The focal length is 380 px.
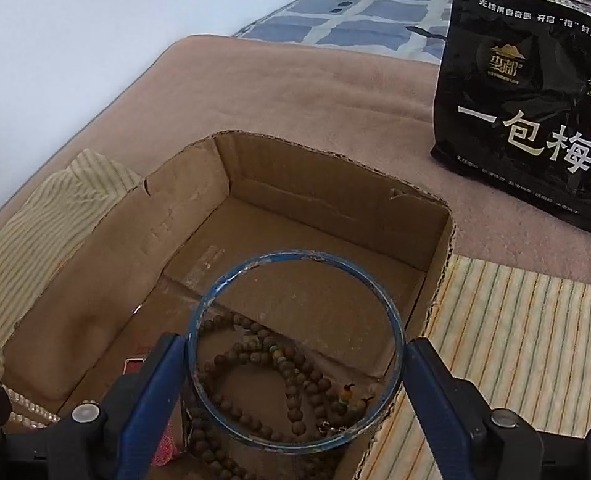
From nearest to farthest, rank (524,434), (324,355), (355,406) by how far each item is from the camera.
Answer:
1. (524,434)
2. (355,406)
3. (324,355)

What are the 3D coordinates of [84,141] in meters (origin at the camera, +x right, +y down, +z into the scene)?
(-0.240, -0.112, 0.375)

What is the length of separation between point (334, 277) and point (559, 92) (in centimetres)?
20.4

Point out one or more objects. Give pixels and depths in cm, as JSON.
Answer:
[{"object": "striped cloth", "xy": [566, 366], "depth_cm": 17.3}, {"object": "cardboard box", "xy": [140, 242], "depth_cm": 22.5}]

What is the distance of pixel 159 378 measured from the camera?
0.300ft

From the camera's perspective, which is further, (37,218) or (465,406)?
(37,218)

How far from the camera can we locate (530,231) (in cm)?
24.0

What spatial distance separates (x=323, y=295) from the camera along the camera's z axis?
0.22 m

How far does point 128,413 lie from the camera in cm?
7.4

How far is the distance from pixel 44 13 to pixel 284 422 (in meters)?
0.46

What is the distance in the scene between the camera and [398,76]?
37.9 centimetres

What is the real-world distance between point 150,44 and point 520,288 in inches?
20.48

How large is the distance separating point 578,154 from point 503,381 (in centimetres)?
16.9

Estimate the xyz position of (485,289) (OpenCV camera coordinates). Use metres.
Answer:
(0.118, 0.030, 0.215)

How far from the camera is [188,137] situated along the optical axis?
0.35m

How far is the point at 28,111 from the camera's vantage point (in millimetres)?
336

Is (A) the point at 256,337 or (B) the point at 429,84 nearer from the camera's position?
(A) the point at 256,337

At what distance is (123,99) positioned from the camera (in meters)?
0.42
